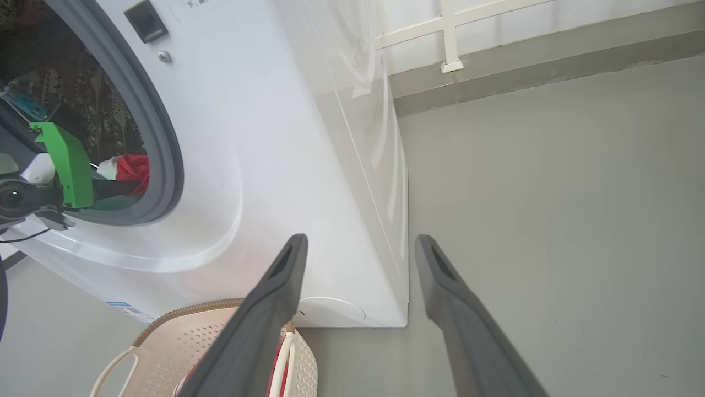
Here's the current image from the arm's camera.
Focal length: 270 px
In this photo, of point (372,267) and the washing machine at (265,137), the more distant one is point (372,267).
The estimated depth of point (537,285) from the camera is 38.2 centimeters.
From the viewpoint of this photo, point (441,109) is 83.1 centimeters away.
